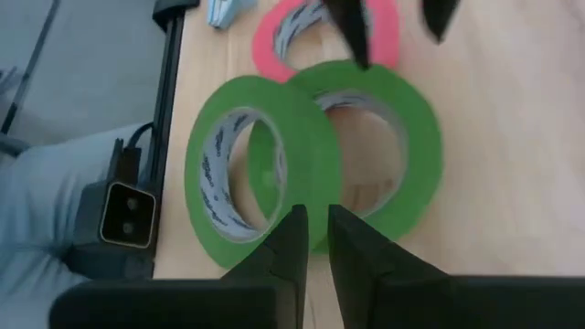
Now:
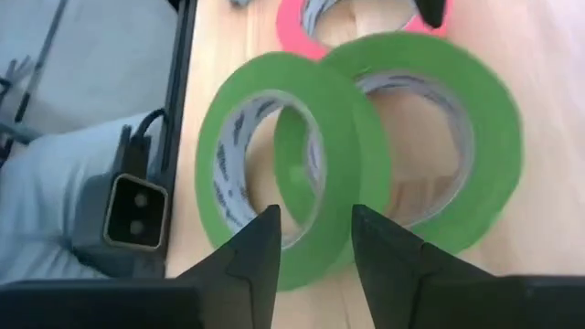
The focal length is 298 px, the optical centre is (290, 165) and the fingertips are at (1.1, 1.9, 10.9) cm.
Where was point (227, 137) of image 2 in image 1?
[210, 148]
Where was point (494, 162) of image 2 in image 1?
[423, 165]
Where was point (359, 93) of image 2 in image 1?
[318, 110]
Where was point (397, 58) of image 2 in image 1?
[349, 82]
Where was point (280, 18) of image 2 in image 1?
[255, 44]
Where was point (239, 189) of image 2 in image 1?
[223, 194]
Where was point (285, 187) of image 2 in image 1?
[259, 191]
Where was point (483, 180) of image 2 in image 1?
[414, 180]
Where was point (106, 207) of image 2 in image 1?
[102, 210]
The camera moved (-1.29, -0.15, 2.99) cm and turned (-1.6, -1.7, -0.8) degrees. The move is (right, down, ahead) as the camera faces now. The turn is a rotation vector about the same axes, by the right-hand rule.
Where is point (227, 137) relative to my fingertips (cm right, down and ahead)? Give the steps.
In image 1: (210, 148)
Lens distortion: small
With the camera's turn undone = (210, 148) rotated by (1.6, 1.7, 0.8) degrees = (220, 139)
Shift in x = 220 - 227 = -7 px, too small to triangulate
Depth by eye ≈ 18.1 cm
Right of the camera = (x - centre x) × depth / focal length = (227 - 290) × 18.1 / 298 = -3.8 cm
Down from the camera = (y - centre y) × depth / focal length = (137 - 165) × 18.1 / 298 = -1.7 cm
Offset = (right, down, depth) - fingertips = (-3.8, -1.7, 18.1) - (1.1, 1.9, 10.9) = (-4.9, -3.6, 7.2) cm
Between the fingers? no
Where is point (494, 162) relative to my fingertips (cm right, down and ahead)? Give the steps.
In image 1: (423, 165)
Lens distortion: small
With the camera's turn undone = (423, 165) rotated by (1.6, 1.7, 0.8) degrees = (434, 159)
Shift in x = 434 - 494 = -60 px
Pixels from centre = 434 - 290 = 144 px
Depth = (focal length × move right - pixels from centre × move ahead) / shift = (298 × (-1.29) - 144 × 2.99) / (-60) = (-384.42 - 430.56) / (-60) = -814.98 / (-60) = 13.6 cm
Right of the camera ≈ 9.5 cm
Down from the camera ≈ -0.2 cm
Offset = (right, down, depth) - fingertips = (9.5, -0.2, 13.6) - (1.1, 1.9, 10.9) = (8.4, -2.1, 2.7) cm
Between the fingers? no
